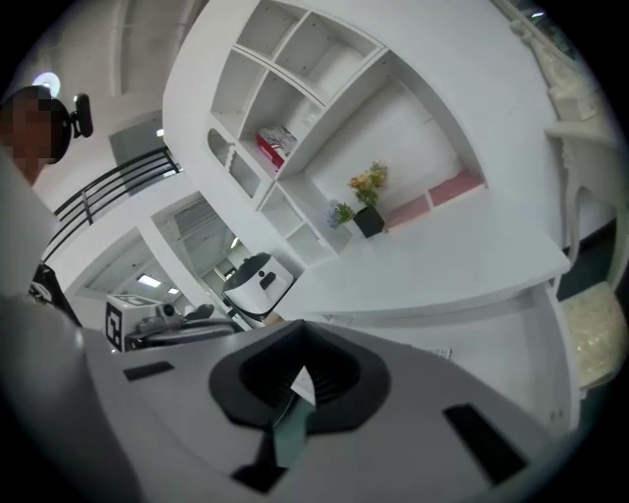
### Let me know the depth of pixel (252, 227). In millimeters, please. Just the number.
1579

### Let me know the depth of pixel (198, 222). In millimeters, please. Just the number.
2667

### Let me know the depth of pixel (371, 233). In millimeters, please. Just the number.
676

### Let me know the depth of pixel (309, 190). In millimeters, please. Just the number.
826

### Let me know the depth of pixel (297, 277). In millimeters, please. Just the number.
1657

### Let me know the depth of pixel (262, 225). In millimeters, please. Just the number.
1439

